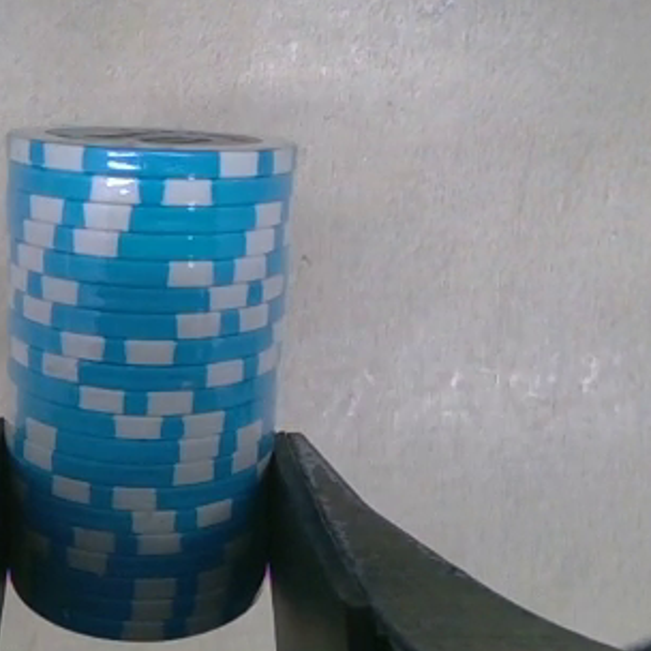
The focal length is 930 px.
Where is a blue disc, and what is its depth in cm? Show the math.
Pixel: (28, 180)
Opposite edges: (8, 182), (289, 193)
Apparent span = √((289 − 8)² + (193 − 182)²) = 281 px
Real span ≈ 3.7 cm
Distance from the camera = focal length × real span ÷ apparent span = 930 × 3.7 ÷ 281 = 12.2 cm
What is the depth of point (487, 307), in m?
0.212
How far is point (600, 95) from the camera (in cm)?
20.1
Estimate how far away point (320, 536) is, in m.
0.098
